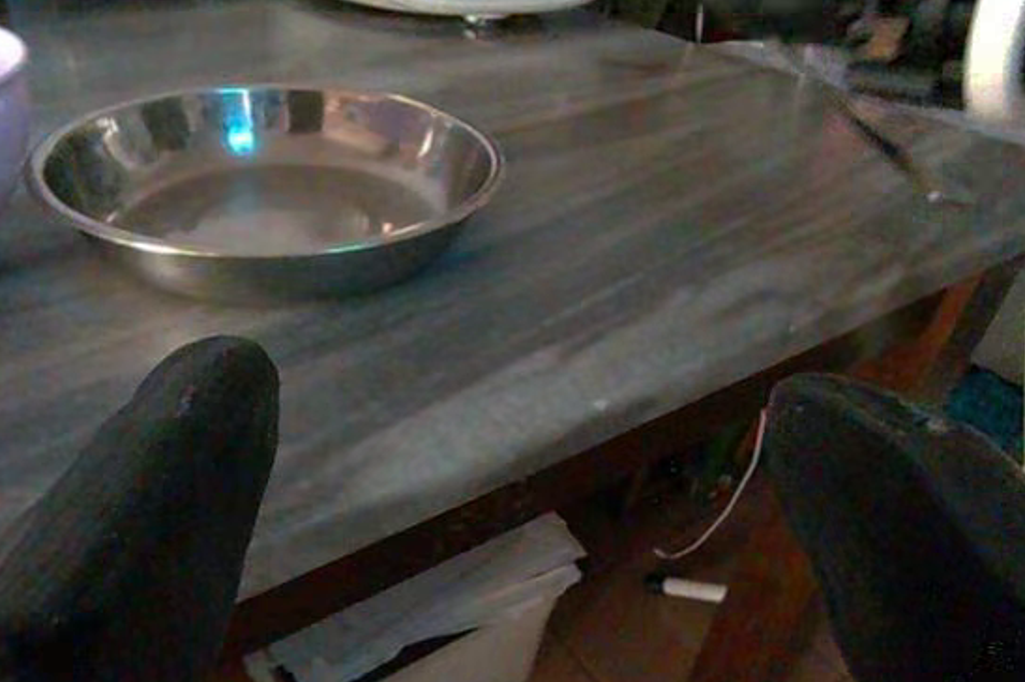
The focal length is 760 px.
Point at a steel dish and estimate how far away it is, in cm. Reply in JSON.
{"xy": [267, 184], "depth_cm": 27.8}
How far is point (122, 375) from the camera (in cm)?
19.2
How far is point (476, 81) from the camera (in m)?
0.441
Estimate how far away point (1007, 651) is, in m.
0.060
